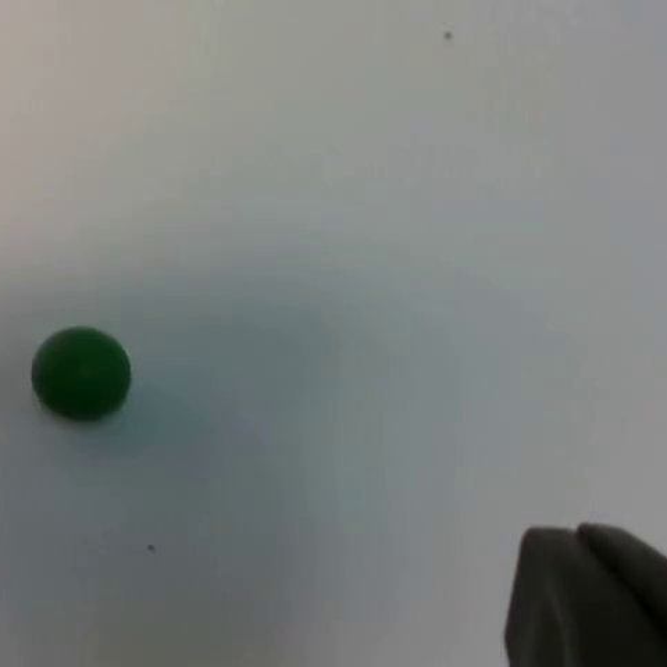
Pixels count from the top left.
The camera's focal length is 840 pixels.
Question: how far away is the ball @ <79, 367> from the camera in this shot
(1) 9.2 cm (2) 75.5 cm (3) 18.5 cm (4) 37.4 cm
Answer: (4) 37.4 cm

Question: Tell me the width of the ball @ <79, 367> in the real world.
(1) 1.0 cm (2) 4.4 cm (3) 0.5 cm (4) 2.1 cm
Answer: (2) 4.4 cm

